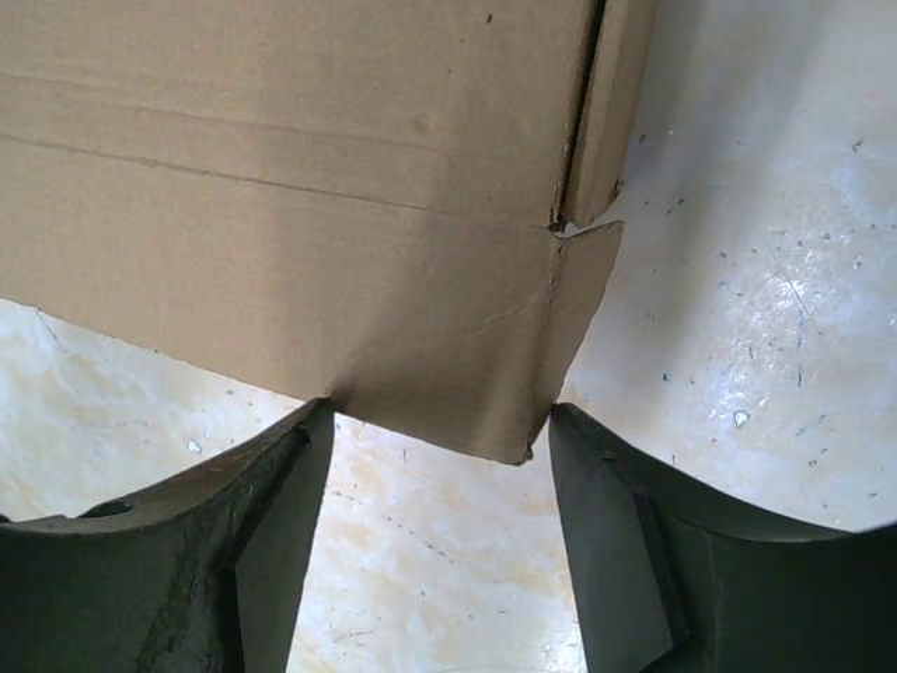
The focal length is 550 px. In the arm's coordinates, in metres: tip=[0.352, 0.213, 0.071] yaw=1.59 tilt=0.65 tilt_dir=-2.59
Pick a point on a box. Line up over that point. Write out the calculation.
Box: pixel (306, 199)
Going straight down, the gripper lands at: (434, 415)
Error right in the picture ≈ -0.026 m
Error up in the picture ≈ 0.057 m
Picture right, in the arm's axes = (cos(yaw), sin(yaw)) = (cos(1.59), sin(1.59)) = (-0.019, 1.000)
Picture up, in the arm's axes = (-sin(yaw), cos(yaw)) = (-1.000, -0.019)
Move = error right · picture right + error up · picture up = -0.026 · (-0.019, 1.000) + 0.057 · (-1.000, -0.019) = (-0.057, -0.027) m
Target = tip + move = (0.352, 0.213) + (-0.057, -0.027) = (0.295, 0.186) m
Length of the move = √((-0.057)² + (-0.027)²) = 0.063 m
Lined up to begin with (within 0.02 m)? 0.063 ≥ 0.02, so no
